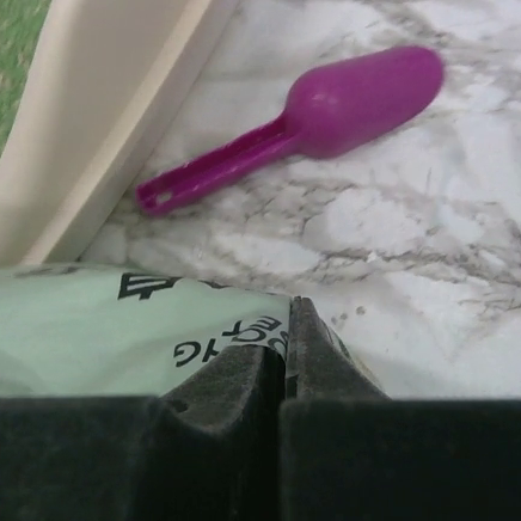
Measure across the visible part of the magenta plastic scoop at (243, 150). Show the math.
Real span ≈ 23.1 cm
Endpoints: (137, 202), (439, 57)
Span in the image = sqrt((439 - 137)^2 + (202 - 57)^2) = 335 px
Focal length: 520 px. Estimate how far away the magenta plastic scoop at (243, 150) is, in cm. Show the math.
Depth = focal length * real span / span in the image = 520 * 23.1 / 335 = 35.9 cm
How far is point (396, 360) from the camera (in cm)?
34.5
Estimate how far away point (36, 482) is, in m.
0.03
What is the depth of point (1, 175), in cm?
27.1
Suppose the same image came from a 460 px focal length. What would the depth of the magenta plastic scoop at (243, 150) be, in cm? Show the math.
Depth = focal length * real span / span in the image = 460 * 23.1 / 335 = 31.7 cm
